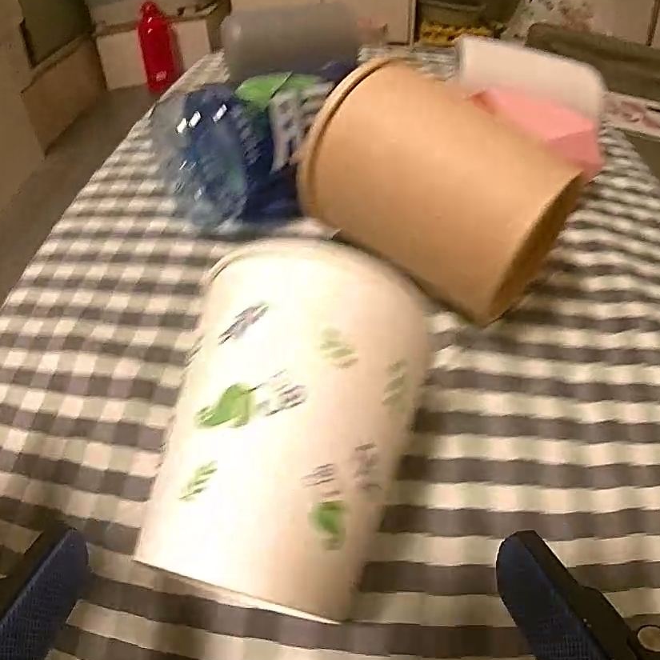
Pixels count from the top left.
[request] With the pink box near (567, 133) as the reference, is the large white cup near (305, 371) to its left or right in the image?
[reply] Left.
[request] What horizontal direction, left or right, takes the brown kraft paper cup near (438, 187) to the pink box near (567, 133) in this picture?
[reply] Right.
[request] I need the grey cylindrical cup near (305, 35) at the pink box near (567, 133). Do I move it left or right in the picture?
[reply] Right.
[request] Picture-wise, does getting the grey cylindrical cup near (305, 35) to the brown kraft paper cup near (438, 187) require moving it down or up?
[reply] Down.
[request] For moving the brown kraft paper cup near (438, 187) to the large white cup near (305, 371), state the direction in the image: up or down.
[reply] Down.
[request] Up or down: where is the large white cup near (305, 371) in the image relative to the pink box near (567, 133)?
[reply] Down.
